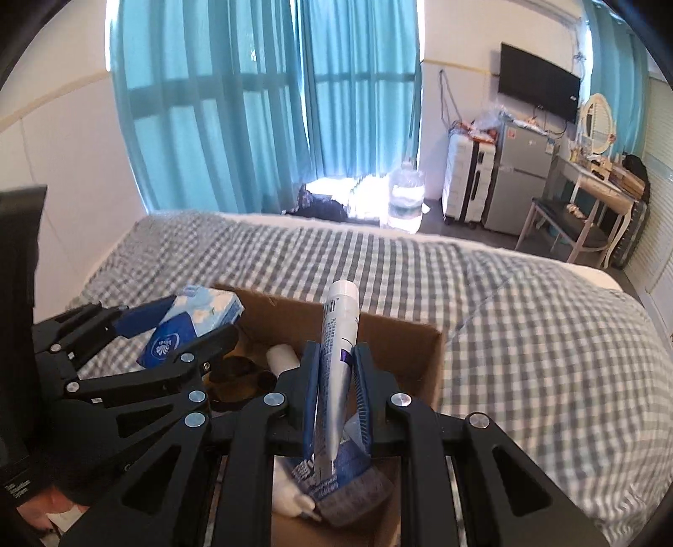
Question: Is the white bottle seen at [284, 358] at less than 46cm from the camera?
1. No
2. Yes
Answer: 2.

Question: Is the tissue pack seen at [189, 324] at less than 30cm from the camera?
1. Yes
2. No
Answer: 1.

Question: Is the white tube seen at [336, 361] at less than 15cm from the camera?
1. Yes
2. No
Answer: 1.

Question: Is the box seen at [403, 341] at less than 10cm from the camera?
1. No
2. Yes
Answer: 1.

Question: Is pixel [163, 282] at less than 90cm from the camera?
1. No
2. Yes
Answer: 2.

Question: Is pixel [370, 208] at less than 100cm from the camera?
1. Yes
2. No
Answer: 2.

